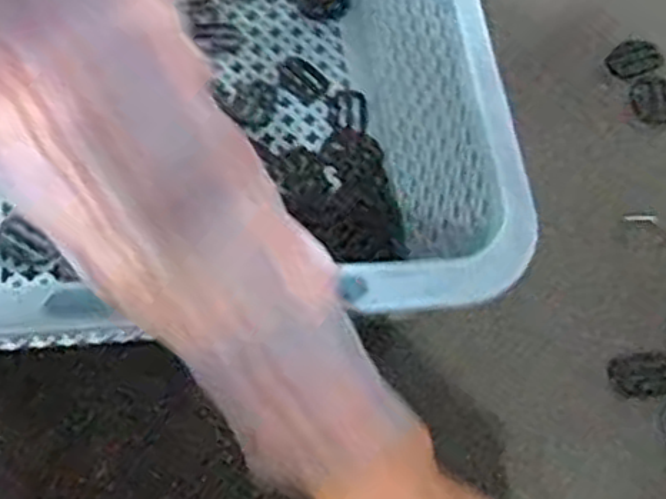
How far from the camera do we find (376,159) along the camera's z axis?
1.820 feet

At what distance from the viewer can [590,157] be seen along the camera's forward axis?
1.803 ft

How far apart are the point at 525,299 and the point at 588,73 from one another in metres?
0.164

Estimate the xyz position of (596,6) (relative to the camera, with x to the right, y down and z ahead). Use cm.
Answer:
(17.3, -16.0, 60.3)

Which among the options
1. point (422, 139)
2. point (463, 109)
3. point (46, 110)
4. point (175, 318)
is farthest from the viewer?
point (422, 139)

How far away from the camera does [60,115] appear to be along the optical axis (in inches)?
10.72

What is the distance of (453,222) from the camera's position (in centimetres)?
47.0

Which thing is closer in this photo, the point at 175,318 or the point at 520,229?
the point at 175,318

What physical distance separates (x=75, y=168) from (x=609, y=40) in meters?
0.413

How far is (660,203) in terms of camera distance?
0.534 m

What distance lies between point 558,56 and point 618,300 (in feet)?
0.556

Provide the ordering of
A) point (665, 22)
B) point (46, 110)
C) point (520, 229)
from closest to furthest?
point (46, 110) → point (520, 229) → point (665, 22)

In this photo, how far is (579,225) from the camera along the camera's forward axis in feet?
1.733

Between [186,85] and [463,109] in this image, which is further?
[463,109]

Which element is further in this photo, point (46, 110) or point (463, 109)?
point (463, 109)

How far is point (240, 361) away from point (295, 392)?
0.067 feet

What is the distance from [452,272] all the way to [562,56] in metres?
0.244

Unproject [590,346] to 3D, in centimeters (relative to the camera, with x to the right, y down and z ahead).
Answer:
(14.0, 5.3, 49.2)

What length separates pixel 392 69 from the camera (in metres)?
0.550

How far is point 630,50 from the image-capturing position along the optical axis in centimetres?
58.2

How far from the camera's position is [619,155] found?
55.0 cm

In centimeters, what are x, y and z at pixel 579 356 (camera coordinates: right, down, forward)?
(13.3, 5.8, 49.0)

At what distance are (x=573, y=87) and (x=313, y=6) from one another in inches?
6.99
